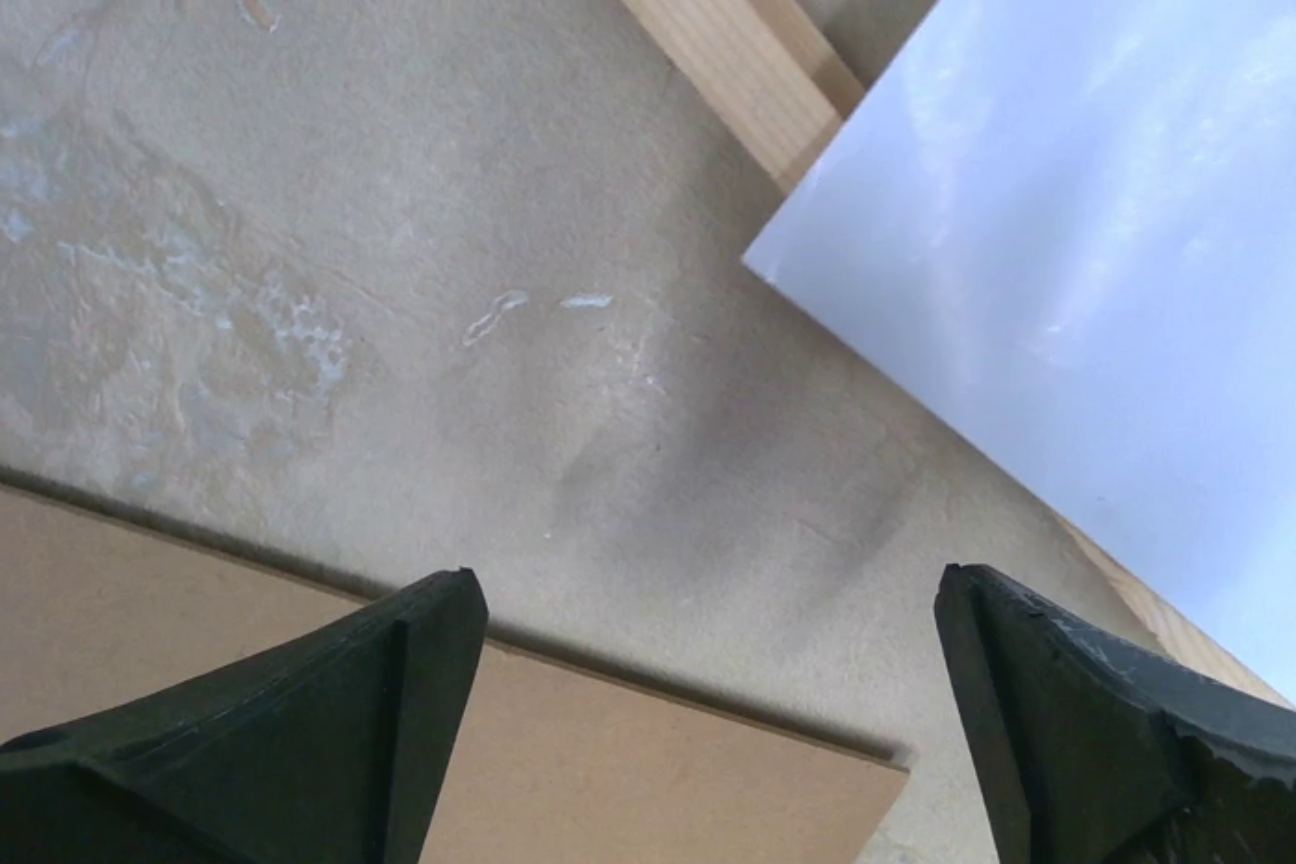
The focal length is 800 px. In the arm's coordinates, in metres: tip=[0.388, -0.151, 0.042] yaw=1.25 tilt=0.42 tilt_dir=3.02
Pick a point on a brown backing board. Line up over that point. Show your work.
Brown backing board: pixel (614, 787)
Spot straight below the gripper: (729, 518)
Gap right in the image ≈ -0.031 m
Gap up in the image ≈ -0.081 m
Image right, in the arm's axes = (cos(yaw), sin(yaw)) = (cos(1.25), sin(1.25)) = (0.315, 0.949)
Image up, in the arm's axes = (-sin(yaw), cos(yaw)) = (-0.949, 0.315)
Move = gap right * image right + gap up * image up = -0.031 * (0.315, 0.949) + (-0.081) * (-0.949, 0.315) = (0.067, -0.055) m
Target = tip + move = (0.388, -0.151) + (0.067, -0.055) = (0.455, -0.206) m
Distance to move = sqrt(0.067^2 + (-0.055)^2) = 0.087 m
Lined up to begin with (within 0.02 m)? 0.087 >= 0.02, so no
